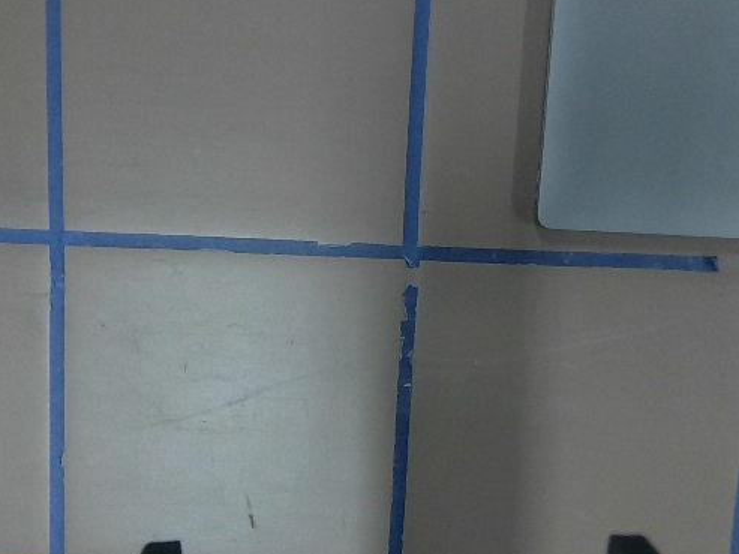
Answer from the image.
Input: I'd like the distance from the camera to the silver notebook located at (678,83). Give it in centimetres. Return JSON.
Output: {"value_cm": 45.9}
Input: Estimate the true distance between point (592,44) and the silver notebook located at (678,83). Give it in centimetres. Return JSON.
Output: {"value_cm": 6.0}
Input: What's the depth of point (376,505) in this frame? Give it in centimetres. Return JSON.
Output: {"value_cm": 48.6}
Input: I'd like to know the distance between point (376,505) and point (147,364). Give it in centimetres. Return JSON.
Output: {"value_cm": 18.9}
